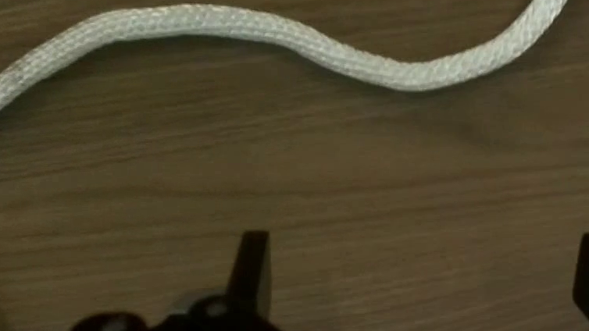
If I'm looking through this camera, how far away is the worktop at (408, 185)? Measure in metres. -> 0.305 metres
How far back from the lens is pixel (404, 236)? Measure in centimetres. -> 31.6 centimetres
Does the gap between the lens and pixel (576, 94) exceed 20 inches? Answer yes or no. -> no
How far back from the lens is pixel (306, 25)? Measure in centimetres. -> 27.8 centimetres
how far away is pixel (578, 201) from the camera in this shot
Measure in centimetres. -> 30.5 centimetres
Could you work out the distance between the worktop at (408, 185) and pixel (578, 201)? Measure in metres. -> 0.093 metres
